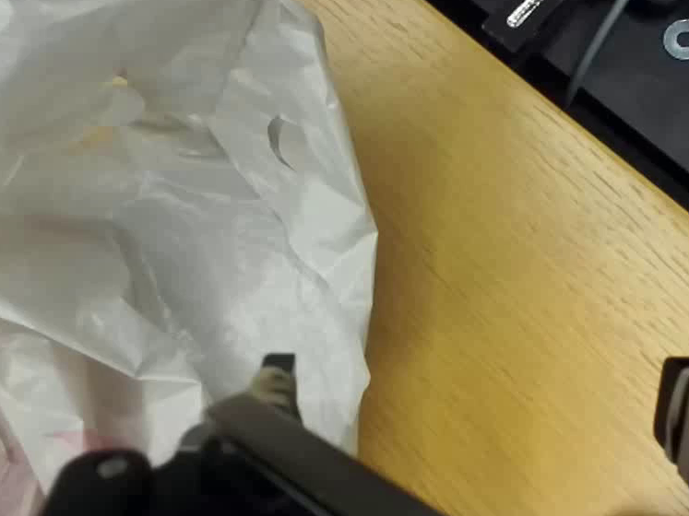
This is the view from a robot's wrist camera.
Tell me the distance between the camera and the spot at pixel (574, 332). Reply in plain English. The depth is 24.7 cm.
camera to the spot at pixel (372, 452) distance pls
Reply in plain English. About 25.1 cm.
Quick one: depth of the spot at pixel (124, 122)? Reply in plain English. Its depth is about 25.4 cm.
Can you measure the spot at pixel (576, 195) to the spot at pixel (124, 122)? Reply in plain English. Just about 17.1 cm.
Could you tell me how far apart the spot at pixel (492, 94) and the spot at pixel (643, 479) really are? Reply in plain English. Roughly 15.3 cm.
How much distance separates the camera from the spot at pixel (492, 94)? Reply in plain English. The camera is 26.6 cm from the spot at pixel (492, 94).
